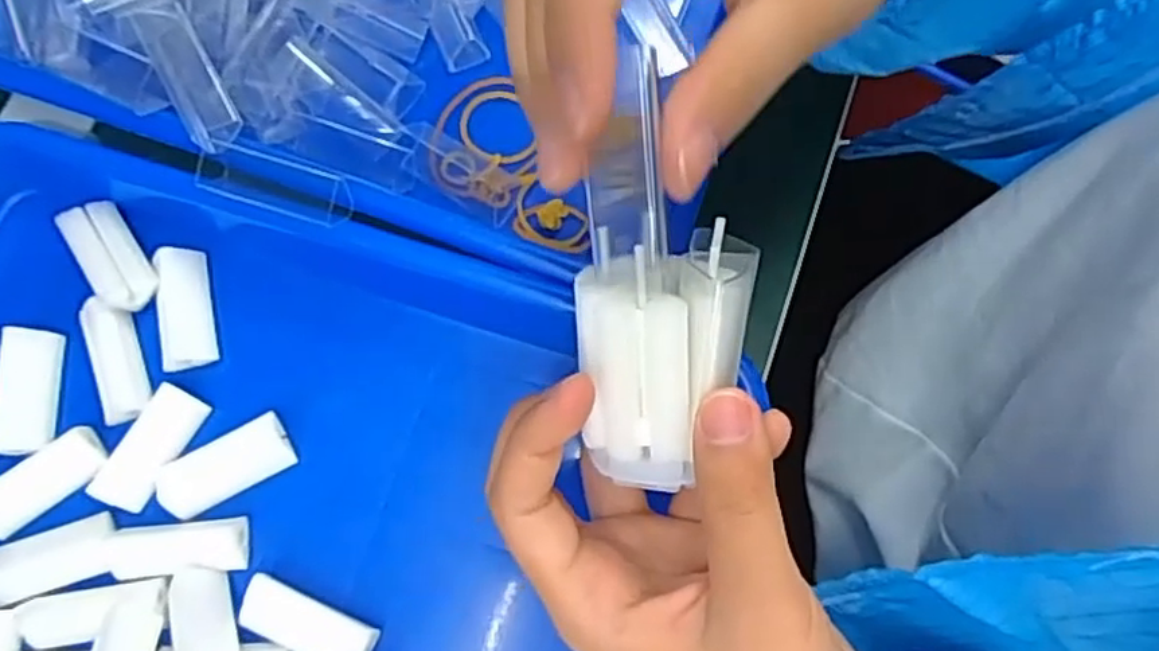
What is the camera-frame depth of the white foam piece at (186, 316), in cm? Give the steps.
Edge pixels: (177, 247), (189, 369)
Actual span parallel to the image plane ≈ 4.7 cm
Span in the image = √((189 - 177)² + (369 - 247)²) = 123 px
Focal length ≈ 850 px
Distance from the camera = focal length · actual span / span in the image = 850 · 4.7 / 123 = 32.5 cm
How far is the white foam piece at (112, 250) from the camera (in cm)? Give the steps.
Edge pixels: (78, 206), (140, 309)
Actual span parallel to the image plane ≈ 4.7 cm
Span in the image = √((140 - 78)² + (309 - 206)²) = 120 px
Distance from the camera = focal length · actual span / span in the image = 850 · 4.7 / 120 = 33.3 cm
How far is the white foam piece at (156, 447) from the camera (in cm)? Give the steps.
Edge pixels: (187, 391), (108, 505)
Actual span parallel to the image plane ≈ 5.0 cm
Span in the image = √((187 - 108)² + (505 - 391)²) = 139 px
Distance from the camera = focal length · actual span / span in the image = 850 · 5.0 / 139 = 30.6 cm
